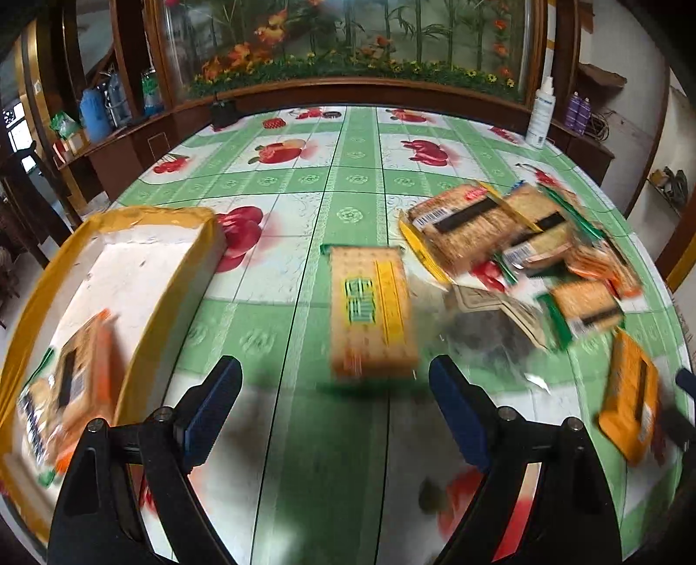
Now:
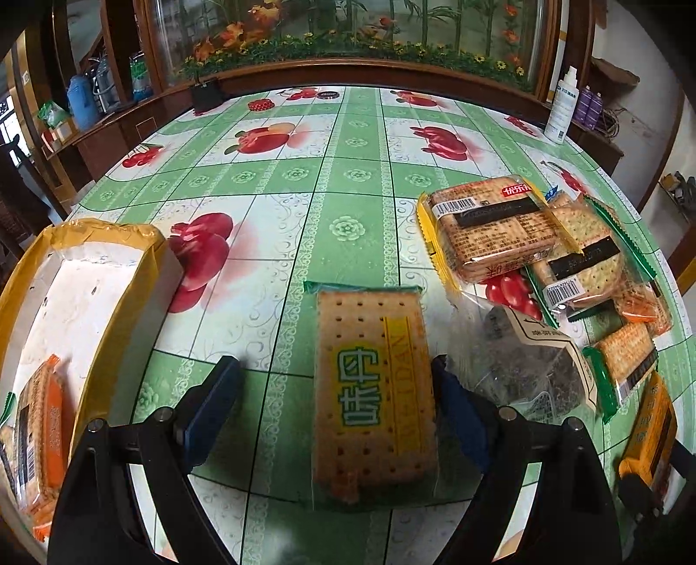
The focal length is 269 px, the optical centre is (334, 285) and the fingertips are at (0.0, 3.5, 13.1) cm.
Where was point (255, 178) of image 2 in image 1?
[277, 182]
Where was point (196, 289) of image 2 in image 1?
[237, 256]
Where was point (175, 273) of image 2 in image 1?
[222, 245]
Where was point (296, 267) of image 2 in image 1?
[314, 240]
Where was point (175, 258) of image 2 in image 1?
[223, 234]
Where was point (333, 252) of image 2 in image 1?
[340, 230]
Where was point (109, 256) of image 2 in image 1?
[158, 236]
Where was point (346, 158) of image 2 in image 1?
[348, 167]
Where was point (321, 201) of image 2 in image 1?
[330, 197]
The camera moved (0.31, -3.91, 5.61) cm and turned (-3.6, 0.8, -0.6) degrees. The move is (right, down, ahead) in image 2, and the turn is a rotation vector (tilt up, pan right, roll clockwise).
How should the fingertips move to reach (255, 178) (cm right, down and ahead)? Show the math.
In image 1: (277, 182)
Lens distortion: too large to triangulate
Estimated depth ≈ 21.3 cm
Right of the camera ≈ -6.8 cm
Down from the camera ≈ -9.2 cm
From the fingertips = (right, down, depth) - fingertips = (-6.8, -9.2, 21.3) - (0.0, 3.5, 13.1) = (-6.8, -12.7, 8.2) cm
Between the fingers? no
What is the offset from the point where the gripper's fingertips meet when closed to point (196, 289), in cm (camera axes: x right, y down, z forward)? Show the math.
In image 1: (237, 256)
Lens distortion: small
With the camera's turn undone = (237, 256) rotated by (3.6, -0.8, 0.6) degrees = (232, 238)
Disparity in y = 238 - 289 = -51 px
Pixels from centre = 238 - 285 = -47 px
Depth = (focal length · move down - pixels from centre · move ahead) / disparity = (269 · (-3.91) - (-47) · 5.61) / (-51) = (-1051.79 - (-263.67)) / (-51) = -788.12 / (-51) = 15.5 cm
Right of the camera ≈ -8.8 cm
Down from the camera ≈ 0.2 cm
From the fingertips = (right, down, depth) - fingertips = (-8.8, 0.2, 15.5) - (0.0, 3.5, 13.1) = (-8.8, -3.3, 2.4) cm
Between the fingers? no
